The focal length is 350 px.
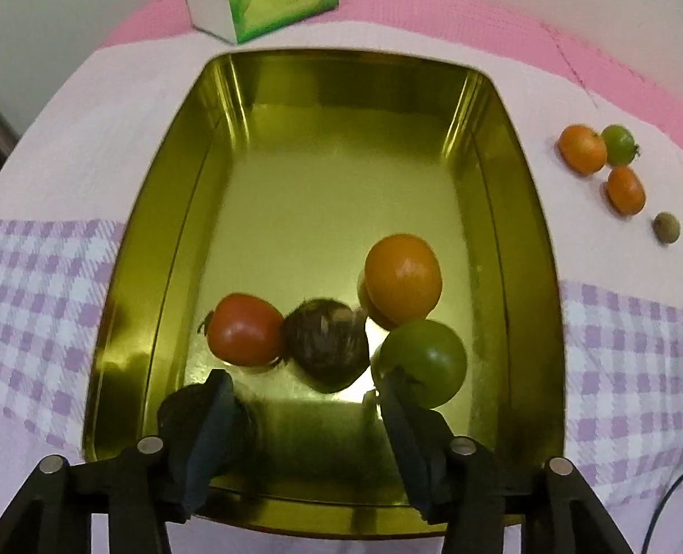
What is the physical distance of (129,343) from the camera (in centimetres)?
12.7

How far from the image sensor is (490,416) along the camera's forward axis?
14.7cm

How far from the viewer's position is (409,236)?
0.497 ft

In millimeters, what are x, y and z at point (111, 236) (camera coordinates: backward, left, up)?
(-175, 136, 25)

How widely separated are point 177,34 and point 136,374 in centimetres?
35.1

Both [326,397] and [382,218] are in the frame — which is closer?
[326,397]

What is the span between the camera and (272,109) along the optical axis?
0.714 feet

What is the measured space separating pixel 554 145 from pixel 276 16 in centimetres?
27.0

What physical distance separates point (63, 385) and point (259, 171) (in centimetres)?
16.9

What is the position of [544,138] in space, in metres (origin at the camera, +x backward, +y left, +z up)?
(-0.228, -0.163, 0.109)

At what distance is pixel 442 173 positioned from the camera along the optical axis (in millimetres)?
202

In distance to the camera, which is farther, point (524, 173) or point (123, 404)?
point (524, 173)

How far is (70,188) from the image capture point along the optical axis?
0.192 metres

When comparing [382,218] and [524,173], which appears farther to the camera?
[382,218]

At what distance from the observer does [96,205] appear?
0.607 ft

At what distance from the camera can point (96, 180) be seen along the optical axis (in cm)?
19.4

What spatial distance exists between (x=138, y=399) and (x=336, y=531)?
0.103 metres
